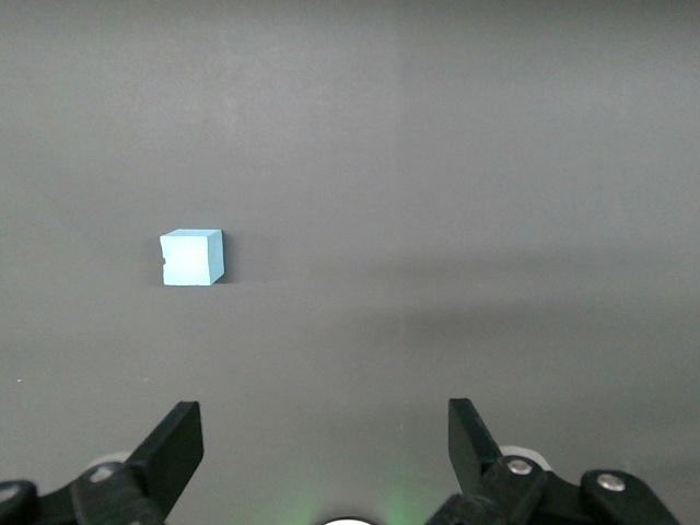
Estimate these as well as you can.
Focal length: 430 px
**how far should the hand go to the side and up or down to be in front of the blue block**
left: 18.5 centimeters and up: 5.0 centimeters

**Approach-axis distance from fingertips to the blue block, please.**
35.5 centimeters

